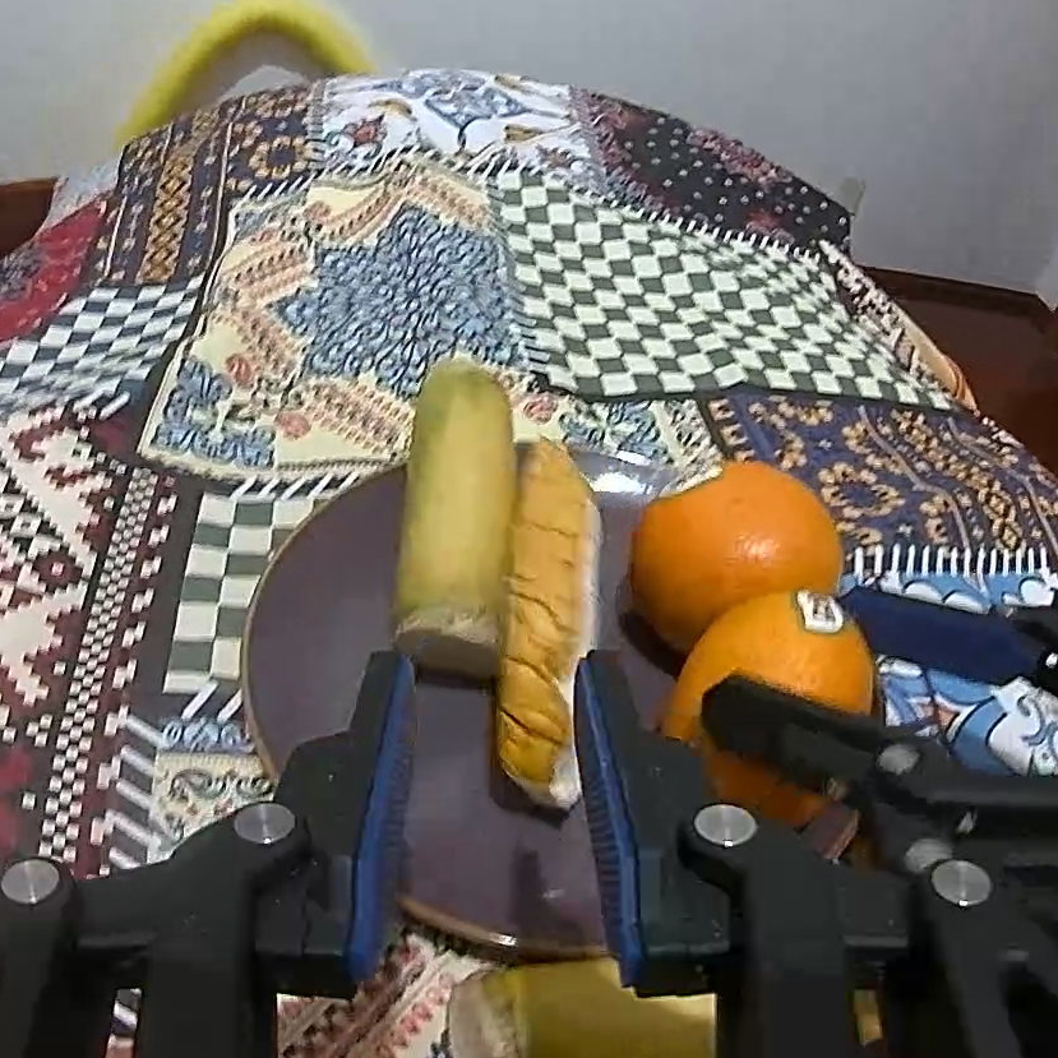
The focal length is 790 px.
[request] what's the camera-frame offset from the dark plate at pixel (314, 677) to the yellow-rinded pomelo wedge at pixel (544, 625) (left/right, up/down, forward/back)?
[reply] 0.063 m right, 0.020 m up, 0.022 m back.
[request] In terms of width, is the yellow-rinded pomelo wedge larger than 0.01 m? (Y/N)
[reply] Y.
